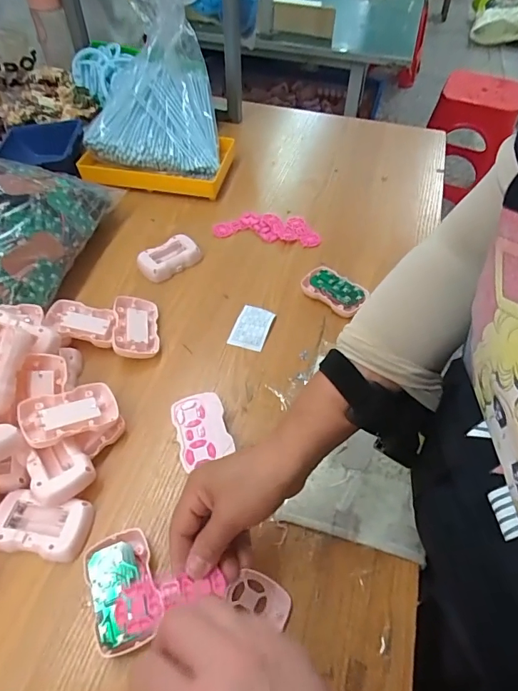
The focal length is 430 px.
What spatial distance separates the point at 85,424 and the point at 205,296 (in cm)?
26.0

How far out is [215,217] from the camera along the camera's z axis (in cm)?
75.8

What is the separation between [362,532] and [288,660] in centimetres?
21.9

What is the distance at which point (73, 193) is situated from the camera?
646 mm

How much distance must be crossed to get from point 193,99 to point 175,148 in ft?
0.384

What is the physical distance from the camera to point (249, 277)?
26.47 inches

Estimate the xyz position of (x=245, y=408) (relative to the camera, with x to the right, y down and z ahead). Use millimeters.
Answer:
(-16, 74, 518)

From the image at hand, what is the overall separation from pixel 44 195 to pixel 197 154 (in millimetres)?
313

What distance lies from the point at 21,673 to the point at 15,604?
2.14 inches

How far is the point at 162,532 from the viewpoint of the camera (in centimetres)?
43.7

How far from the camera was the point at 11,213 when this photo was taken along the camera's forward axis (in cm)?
57.3

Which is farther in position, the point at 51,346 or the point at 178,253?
the point at 178,253

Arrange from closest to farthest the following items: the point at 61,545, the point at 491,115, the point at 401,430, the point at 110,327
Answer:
1. the point at 401,430
2. the point at 61,545
3. the point at 110,327
4. the point at 491,115

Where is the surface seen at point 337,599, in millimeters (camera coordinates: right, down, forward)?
(72, 229, 397)

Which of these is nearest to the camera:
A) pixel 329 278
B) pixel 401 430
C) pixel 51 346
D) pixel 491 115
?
pixel 401 430

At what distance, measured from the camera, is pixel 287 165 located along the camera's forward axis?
2.847ft

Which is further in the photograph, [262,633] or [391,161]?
[391,161]

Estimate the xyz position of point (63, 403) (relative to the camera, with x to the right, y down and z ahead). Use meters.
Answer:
(-0.209, 0.062, 0.473)

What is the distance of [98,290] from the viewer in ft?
2.028

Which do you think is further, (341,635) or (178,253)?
(178,253)

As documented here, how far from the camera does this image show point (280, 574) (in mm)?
409

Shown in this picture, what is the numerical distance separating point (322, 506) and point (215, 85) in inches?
80.63

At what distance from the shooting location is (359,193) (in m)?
0.815
